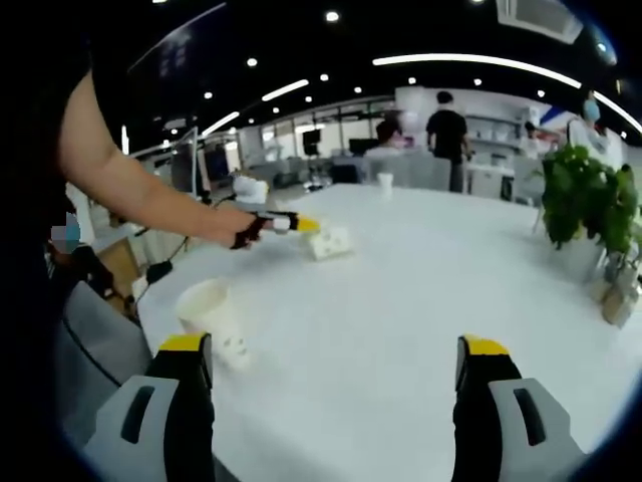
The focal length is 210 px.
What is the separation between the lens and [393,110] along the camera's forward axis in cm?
254.5

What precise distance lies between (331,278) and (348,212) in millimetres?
407

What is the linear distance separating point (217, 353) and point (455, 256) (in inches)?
18.94

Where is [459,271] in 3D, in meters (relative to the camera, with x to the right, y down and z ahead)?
(0.256, 0.056, 0.369)

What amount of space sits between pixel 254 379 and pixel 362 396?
13.2cm

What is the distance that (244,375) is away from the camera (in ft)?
0.713

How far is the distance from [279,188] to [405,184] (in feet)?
15.653

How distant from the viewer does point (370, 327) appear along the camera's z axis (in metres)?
0.281

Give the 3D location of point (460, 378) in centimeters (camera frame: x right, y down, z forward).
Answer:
(5.9, 6.1, 6.9)

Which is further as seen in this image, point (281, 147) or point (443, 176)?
point (281, 147)

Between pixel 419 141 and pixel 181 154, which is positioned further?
pixel 419 141

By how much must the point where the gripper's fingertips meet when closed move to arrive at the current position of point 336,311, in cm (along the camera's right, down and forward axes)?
(-0.4, 5.0, 19.1)

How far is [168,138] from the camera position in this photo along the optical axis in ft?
13.795

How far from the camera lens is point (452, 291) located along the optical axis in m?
0.320

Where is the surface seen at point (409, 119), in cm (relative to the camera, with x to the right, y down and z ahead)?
(113.2, -179.8, 257.0)

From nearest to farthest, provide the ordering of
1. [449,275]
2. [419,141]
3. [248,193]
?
[449,275] < [248,193] < [419,141]

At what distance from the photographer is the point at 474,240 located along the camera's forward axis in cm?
47.7

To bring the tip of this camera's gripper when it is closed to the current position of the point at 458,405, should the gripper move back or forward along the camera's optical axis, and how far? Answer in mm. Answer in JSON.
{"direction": "back", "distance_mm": 73}

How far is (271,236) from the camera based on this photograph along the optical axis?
0.630 m

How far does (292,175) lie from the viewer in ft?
18.150

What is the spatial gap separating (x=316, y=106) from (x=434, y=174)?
5308 mm

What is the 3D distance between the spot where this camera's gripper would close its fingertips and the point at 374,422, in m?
0.132

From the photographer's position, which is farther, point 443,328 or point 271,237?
point 271,237

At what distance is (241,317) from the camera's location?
31.8 centimetres

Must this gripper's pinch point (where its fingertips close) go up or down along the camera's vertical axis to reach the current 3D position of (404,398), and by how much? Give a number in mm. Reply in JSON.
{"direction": "down", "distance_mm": 112}

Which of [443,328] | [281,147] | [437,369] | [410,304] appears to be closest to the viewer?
[437,369]

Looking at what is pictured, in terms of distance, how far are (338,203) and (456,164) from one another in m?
1.900
